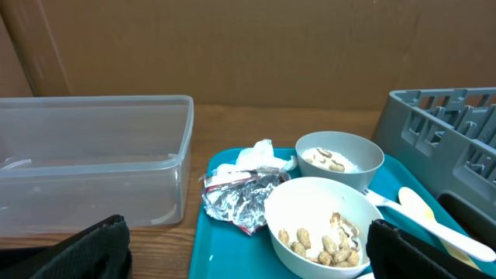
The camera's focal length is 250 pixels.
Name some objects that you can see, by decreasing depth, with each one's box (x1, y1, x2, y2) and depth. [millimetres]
- clear plastic container: [0, 95, 194, 236], 392 mm
- crumpled white tissue: [212, 139, 298, 184], 372 mm
- white bowl: [295, 131, 384, 191], 365 mm
- yellow plastic spoon: [398, 187, 480, 270], 331 mm
- gray dish rack: [373, 88, 496, 247], 324 mm
- crumpled silver foil wrapper: [202, 167, 291, 235], 303 mm
- white bowl: [265, 177, 383, 279], 301 mm
- peanut: [278, 229, 289, 246], 274 mm
- peanut: [339, 230, 350, 249], 270 mm
- peanut: [297, 228, 311, 250], 268 mm
- blue tray: [189, 148, 496, 279], 268 mm
- peanut: [291, 242, 306, 258], 257 mm
- peanut: [322, 236, 337, 256], 257 mm
- peanut: [333, 248, 351, 264], 247 mm
- peanut: [346, 250, 360, 267], 247 mm
- peanut: [318, 251, 332, 266], 246 mm

